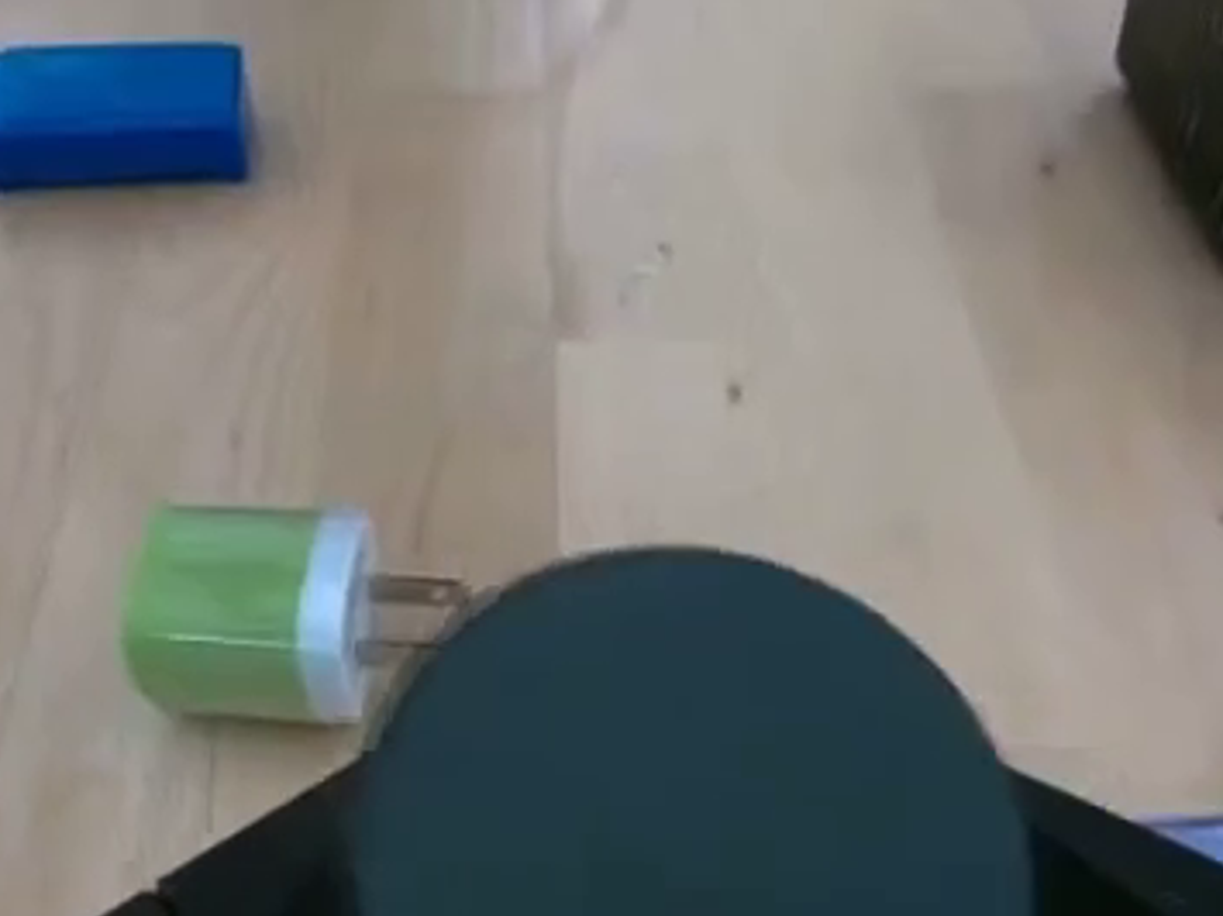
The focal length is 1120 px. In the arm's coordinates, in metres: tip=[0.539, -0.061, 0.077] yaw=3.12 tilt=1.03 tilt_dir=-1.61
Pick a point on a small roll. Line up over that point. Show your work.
Small roll: pixel (687, 848)
Spot straight below the gripper: (668, 796)
Offset right in the image ≈ -0.004 m
Offset up in the image ≈ -0.021 m
Image right, in the arm's axes = (cos(yaw), sin(yaw)) = (cos(3.12), sin(3.12)) = (-1.000, 0.022)
Image up, in the arm's axes = (-sin(yaw), cos(yaw)) = (-0.022, -1.000)
Move = offset right × image right + offset up × image up = -0.004 × (-1.000, 0.022) + (-0.021) × (-0.022, -1.000) = (0.004, 0.021) m
Goal = tip + move = (0.539, -0.061) + (0.004, 0.021) = (0.543, -0.040) m
Distance to move = √(0.004² + 0.021²) = 0.021 m
Lined up before moving (within 0.02 m)? 0.021 ≥ 0.02, so no
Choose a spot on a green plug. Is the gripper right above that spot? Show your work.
Green plug: pixel (253, 614)
Spot straight below the gripper: (668, 796)
Offset right in the image ≈ -0.056 m
Offset up in the image ≈ 0.049 m
Image right, in the arm's axes = (cos(yaw), sin(yaw)) = (cos(3.12), sin(3.12)) = (-1.000, 0.022)
Image up, in the arm's axes = (-sin(yaw), cos(yaw)) = (-0.022, -1.000)
Move = offset right × image right + offset up × image up = -0.056 × (-1.000, 0.022) + 0.049 × (-0.022, -1.000) = (0.055, -0.050) m
Goal = tip + move = (0.539, -0.061) + (0.055, -0.050) = (0.594, -0.111) m
Distance to move = √(0.055² + (-0.050)²) = 0.074 m
Lined up (within 0.02 m)? 0.074 ≥ 0.02, so no
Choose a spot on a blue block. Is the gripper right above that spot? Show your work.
Blue block: pixel (108, 115)
Spot straight below the gripper: (668, 796)
Offset right in the image ≈ -0.113 m
Offset up in the image ≈ 0.191 m
Image right, in the arm's axes = (cos(yaw), sin(yaw)) = (cos(3.12), sin(3.12)) = (-1.000, 0.022)
Image up, in the arm's axes = (-sin(yaw), cos(yaw)) = (-0.022, -1.000)
Move = offset right × image right + offset up × image up = -0.113 × (-1.000, 0.022) + 0.191 × (-0.022, -1.000) = (0.109, -0.193) m
Goal = tip + move = (0.539, -0.061) + (0.109, -0.193) = (0.648, -0.254) m
Distance to move = √(0.109² + (-0.193)²) = 0.222 m
Lined up (within 0.02 m)? 0.222 ≥ 0.02, so no
